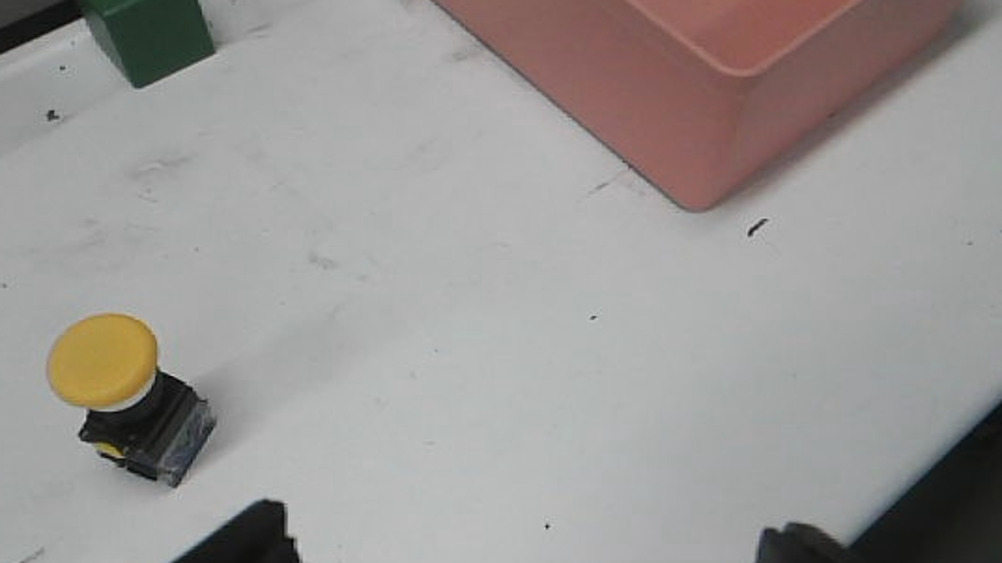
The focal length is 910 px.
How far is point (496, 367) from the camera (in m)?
0.416
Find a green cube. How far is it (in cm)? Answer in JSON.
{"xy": [141, 6], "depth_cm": 46.2}
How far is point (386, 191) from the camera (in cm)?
46.6
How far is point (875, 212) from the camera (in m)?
0.468
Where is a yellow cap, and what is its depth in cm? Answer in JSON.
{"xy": [103, 358], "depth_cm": 32.7}
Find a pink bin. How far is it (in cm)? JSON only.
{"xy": [698, 64], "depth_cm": 38.1}
